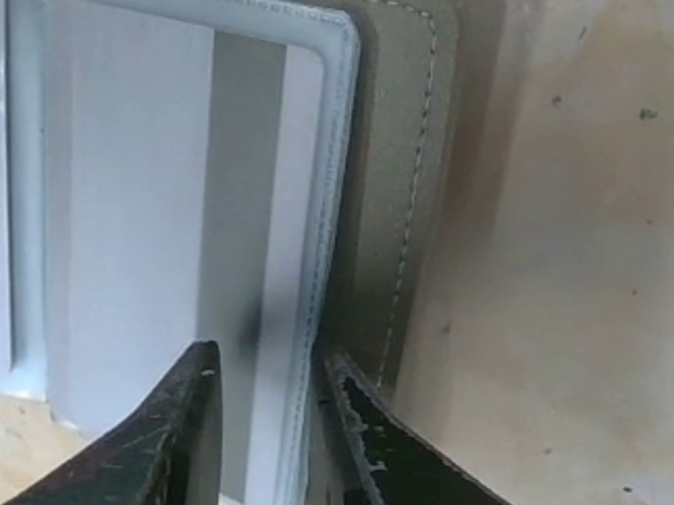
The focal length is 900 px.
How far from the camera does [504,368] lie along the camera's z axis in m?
0.152

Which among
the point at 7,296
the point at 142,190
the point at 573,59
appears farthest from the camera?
the point at 7,296

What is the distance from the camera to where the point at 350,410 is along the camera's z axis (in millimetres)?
112

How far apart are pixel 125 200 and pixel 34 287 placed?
0.035 m

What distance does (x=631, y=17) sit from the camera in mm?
126

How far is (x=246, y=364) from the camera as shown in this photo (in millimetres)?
155

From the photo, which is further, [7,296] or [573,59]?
[7,296]

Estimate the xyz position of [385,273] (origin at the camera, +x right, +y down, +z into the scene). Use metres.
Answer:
(0.008, 0.003, 0.146)

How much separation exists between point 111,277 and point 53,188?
0.019 m

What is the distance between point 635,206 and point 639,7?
29mm

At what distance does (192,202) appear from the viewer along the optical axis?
5.85 inches

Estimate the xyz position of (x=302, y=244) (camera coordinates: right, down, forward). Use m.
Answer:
(-0.006, -0.001, 0.143)

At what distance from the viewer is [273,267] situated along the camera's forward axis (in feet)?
0.481

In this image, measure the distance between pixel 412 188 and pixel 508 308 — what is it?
2.6cm

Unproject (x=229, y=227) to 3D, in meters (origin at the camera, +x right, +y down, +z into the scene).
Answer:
(-0.018, -0.004, 0.147)

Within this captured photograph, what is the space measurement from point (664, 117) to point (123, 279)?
93 millimetres

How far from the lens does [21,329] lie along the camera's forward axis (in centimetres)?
18.0

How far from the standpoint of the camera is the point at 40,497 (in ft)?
0.271

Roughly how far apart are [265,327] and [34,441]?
0.089 m

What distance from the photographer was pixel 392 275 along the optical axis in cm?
14.6

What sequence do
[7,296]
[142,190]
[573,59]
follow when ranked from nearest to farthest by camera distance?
[573,59], [142,190], [7,296]
